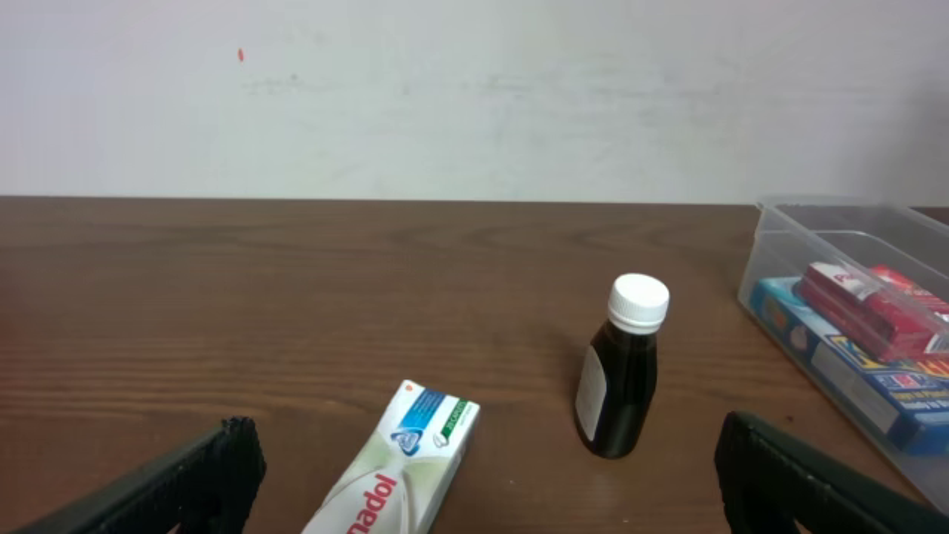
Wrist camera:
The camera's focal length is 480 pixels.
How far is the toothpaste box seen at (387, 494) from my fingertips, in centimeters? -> About 16.5 centimeters.
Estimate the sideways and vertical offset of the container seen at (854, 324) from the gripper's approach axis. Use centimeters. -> Right: 26.1 centimeters, down: 10.8 centimeters.
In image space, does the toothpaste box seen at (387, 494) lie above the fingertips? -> Nope.
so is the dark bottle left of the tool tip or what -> Nope.
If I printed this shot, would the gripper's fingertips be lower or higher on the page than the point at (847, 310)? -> Lower.
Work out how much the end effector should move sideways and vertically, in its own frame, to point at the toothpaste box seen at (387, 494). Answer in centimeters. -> Left: 4.4 centimeters, down: 13.0 centimeters.
